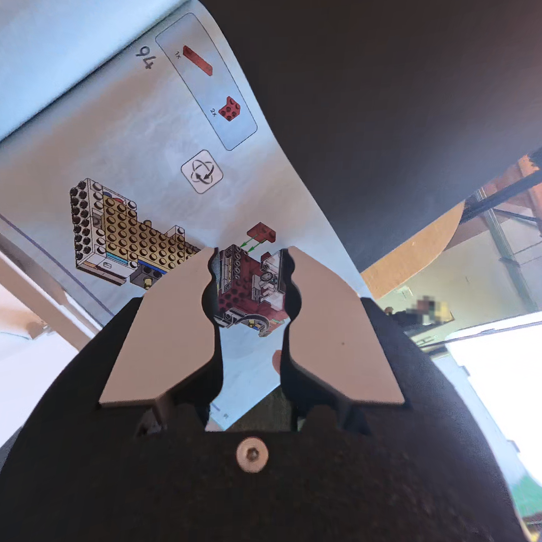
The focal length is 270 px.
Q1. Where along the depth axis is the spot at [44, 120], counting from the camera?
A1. around 9.8cm

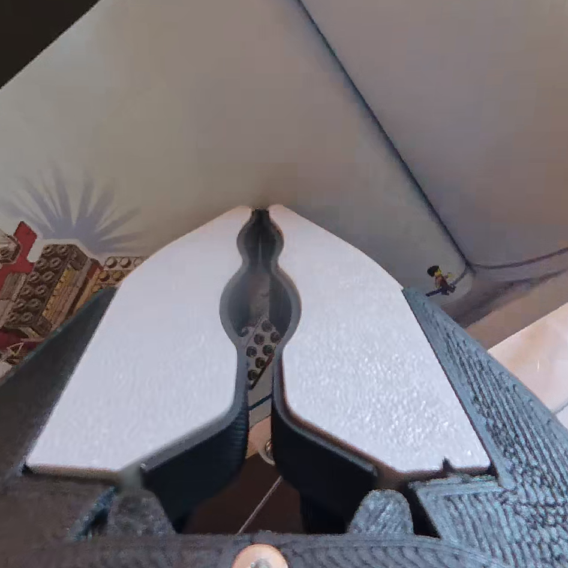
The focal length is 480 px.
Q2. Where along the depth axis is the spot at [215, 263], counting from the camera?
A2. around 10.2cm

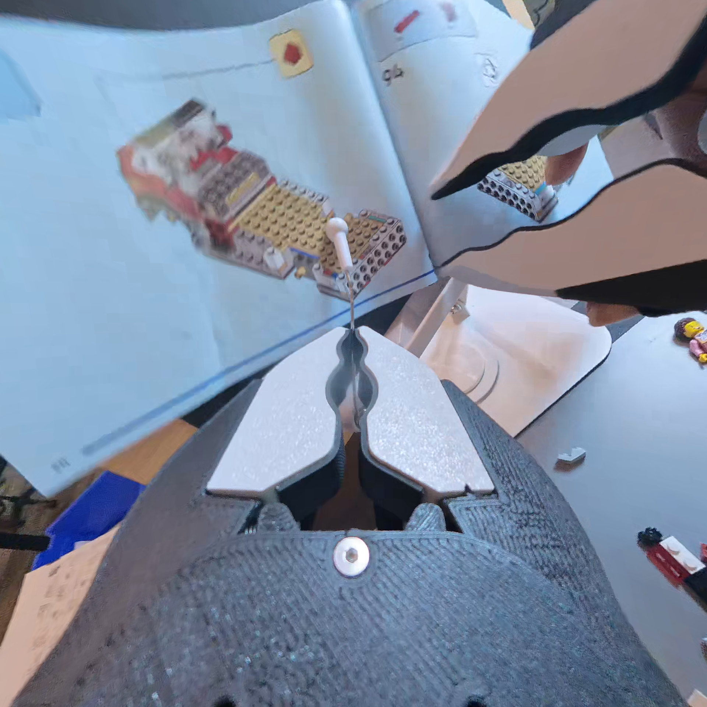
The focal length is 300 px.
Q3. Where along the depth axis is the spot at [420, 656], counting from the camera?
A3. around 4.0cm

